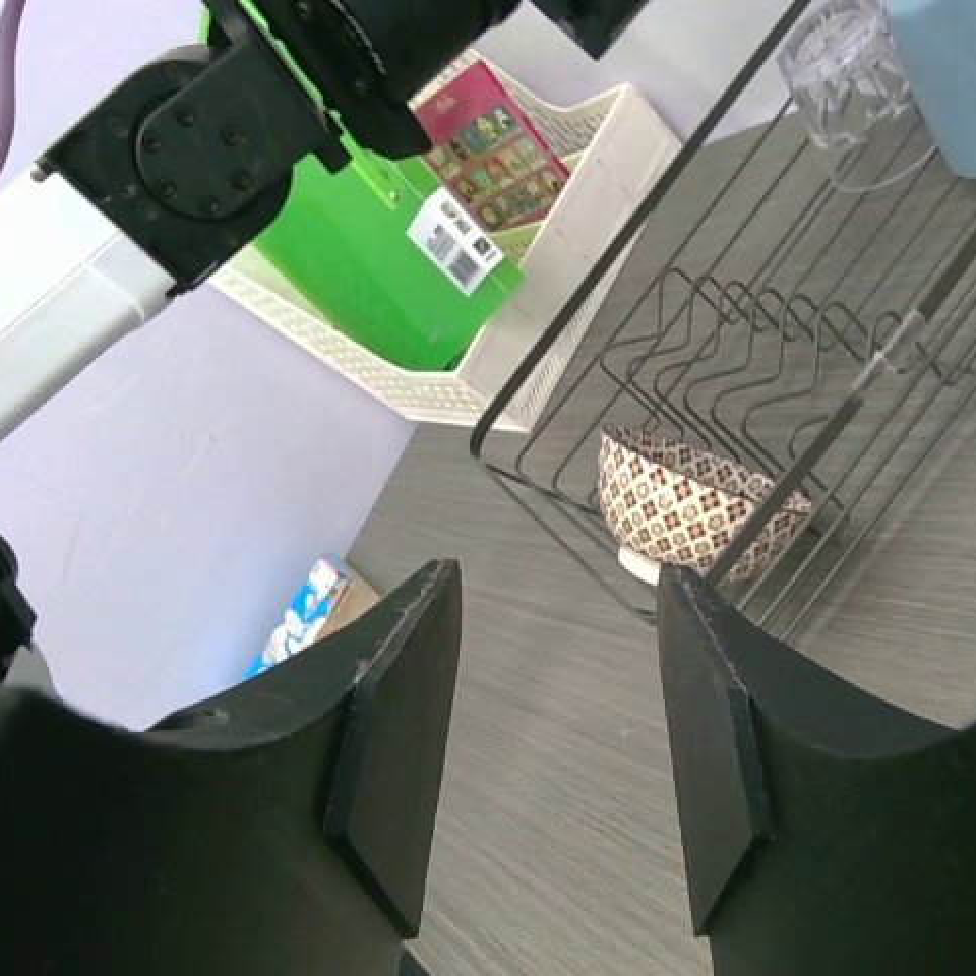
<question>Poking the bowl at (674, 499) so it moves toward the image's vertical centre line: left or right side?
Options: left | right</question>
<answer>right</answer>
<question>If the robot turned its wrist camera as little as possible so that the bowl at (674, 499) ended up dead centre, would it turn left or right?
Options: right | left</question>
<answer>right</answer>
